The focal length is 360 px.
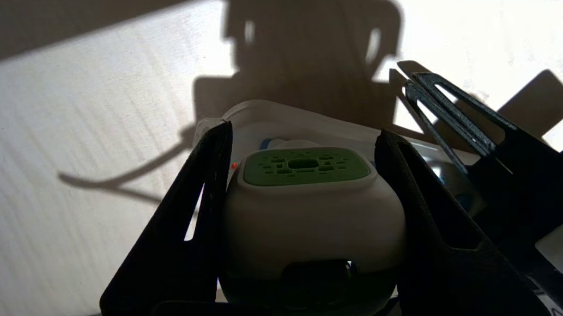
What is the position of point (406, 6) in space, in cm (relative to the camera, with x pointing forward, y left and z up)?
(19.8, -7.0, 8.5)

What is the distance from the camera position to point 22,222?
0.798ft

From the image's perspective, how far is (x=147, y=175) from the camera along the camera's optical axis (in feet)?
0.760

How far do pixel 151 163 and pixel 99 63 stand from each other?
0.225 ft

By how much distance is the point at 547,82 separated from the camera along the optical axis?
0.215m

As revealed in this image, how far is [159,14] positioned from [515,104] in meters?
0.221

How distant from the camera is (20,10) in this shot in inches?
7.69

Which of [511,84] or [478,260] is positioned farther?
[511,84]

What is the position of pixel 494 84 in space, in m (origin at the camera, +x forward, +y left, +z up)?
(0.216, -0.130, 0.045)

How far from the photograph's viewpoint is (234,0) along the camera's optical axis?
19.4cm

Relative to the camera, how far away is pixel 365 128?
0.697 feet

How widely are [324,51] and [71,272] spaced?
0.781 feet

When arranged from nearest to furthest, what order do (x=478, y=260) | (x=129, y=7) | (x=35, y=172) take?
(x=478, y=260)
(x=129, y=7)
(x=35, y=172)

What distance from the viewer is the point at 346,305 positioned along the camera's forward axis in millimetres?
80

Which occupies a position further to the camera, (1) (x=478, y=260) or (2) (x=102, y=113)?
(2) (x=102, y=113)

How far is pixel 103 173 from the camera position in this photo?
230 millimetres

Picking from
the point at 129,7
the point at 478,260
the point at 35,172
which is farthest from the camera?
the point at 35,172

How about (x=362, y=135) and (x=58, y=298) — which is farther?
(x=58, y=298)

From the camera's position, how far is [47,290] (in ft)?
0.865

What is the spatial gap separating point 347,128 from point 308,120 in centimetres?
2.4

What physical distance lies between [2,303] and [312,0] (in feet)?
1.027

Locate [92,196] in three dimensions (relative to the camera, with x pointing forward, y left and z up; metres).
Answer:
(0.236, 0.127, -0.026)
